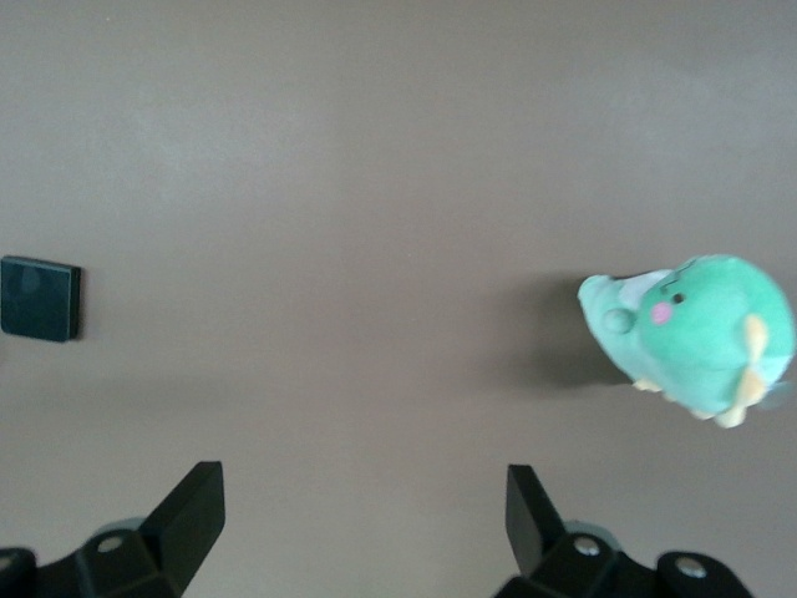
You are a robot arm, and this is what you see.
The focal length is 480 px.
The gap from the gripper tips to the plush is around 299 millimeters.
